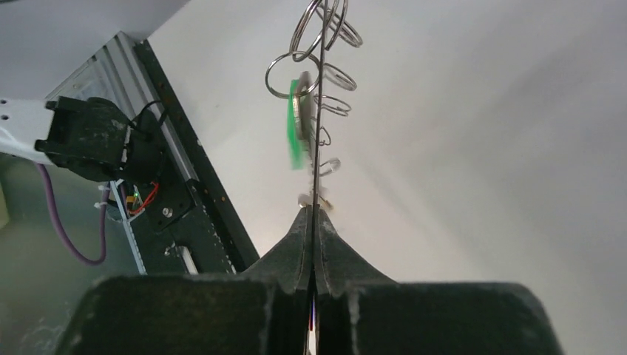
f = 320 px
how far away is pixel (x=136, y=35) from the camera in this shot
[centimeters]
roughly 61.7 centimeters

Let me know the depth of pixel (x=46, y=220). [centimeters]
roughly 52.7 centimeters

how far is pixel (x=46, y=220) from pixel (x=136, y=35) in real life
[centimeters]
roughly 37.4 centimeters

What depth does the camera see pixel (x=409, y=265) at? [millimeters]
roughly 336 millimeters

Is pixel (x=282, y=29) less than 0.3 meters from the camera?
no

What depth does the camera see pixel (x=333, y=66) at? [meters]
roughly 0.423 meters

